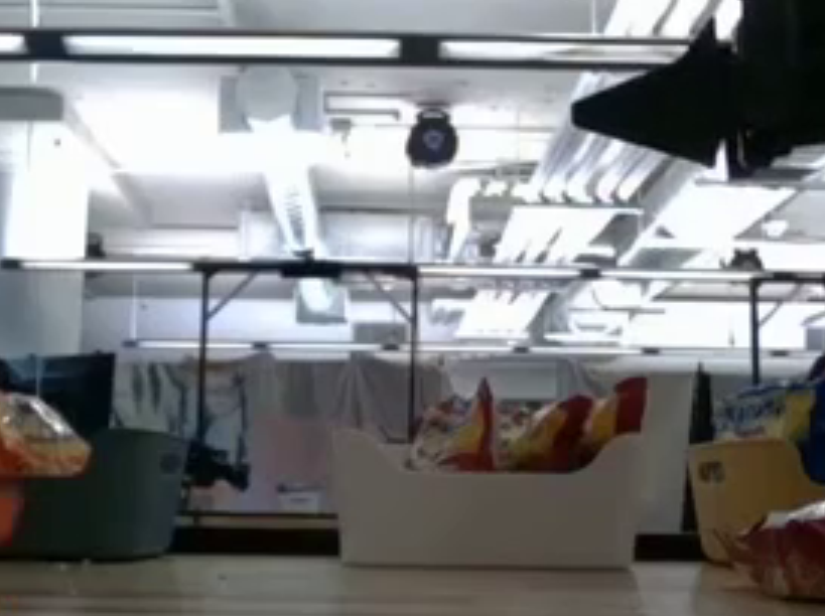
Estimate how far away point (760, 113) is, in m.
0.40
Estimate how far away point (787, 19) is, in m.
0.39
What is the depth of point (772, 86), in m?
0.40
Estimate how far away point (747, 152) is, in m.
0.57
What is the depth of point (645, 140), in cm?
50.4
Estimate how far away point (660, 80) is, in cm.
48.2
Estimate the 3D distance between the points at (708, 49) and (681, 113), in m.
0.03
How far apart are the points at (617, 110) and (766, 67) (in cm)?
10.4
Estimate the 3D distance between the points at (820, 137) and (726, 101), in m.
0.05
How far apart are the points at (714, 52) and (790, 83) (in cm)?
7.0
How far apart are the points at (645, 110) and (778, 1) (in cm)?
9.7
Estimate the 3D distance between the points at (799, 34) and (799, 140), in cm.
8.8
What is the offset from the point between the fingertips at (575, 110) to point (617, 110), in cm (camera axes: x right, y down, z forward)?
1.8, 0.5, -1.6
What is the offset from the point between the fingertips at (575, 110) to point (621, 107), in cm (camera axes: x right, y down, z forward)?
1.9, 0.4, -1.7
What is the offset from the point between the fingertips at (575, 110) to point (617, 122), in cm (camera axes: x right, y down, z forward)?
1.8, 1.1, -1.6
